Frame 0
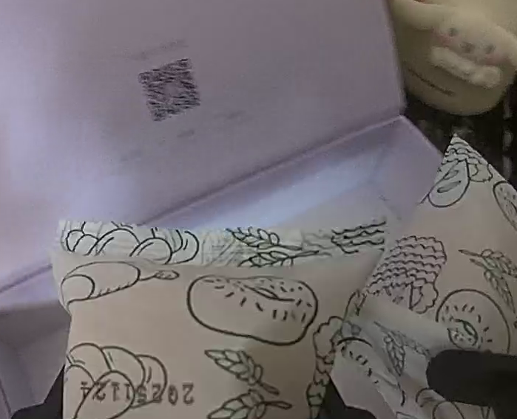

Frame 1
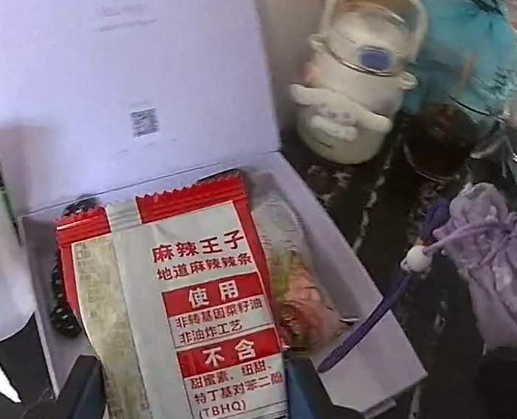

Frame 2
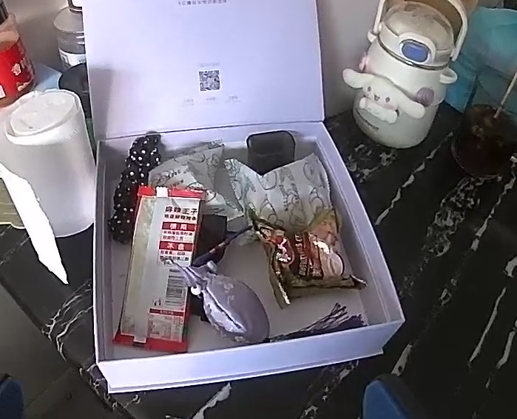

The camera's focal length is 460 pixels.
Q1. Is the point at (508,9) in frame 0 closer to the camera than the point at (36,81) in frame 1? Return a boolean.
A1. true

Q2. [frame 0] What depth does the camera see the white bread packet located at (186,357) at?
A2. about 8.3 centimeters

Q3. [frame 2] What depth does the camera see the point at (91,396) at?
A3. about 100.4 centimeters

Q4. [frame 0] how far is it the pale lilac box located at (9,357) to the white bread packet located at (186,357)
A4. about 13.6 centimeters

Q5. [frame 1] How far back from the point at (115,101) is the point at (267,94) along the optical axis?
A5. about 5.9 centimeters

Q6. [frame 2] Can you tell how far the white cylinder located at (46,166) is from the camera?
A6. about 33.4 centimeters

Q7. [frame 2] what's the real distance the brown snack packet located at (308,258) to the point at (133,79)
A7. about 22.8 centimeters

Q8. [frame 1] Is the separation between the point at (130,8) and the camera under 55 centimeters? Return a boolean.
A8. true

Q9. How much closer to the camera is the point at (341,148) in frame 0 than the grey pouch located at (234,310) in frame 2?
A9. 10.3 centimeters

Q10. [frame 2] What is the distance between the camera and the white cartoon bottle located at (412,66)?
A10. about 43.8 centimeters

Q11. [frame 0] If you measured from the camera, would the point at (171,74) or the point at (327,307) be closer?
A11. the point at (327,307)

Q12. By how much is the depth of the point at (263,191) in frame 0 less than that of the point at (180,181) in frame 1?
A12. 16.5 centimeters

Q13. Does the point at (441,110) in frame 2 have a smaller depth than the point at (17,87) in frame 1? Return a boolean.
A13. false

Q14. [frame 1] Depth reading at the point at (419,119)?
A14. about 48.2 centimeters

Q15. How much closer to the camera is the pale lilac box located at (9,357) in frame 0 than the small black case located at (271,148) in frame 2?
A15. 26.8 centimeters

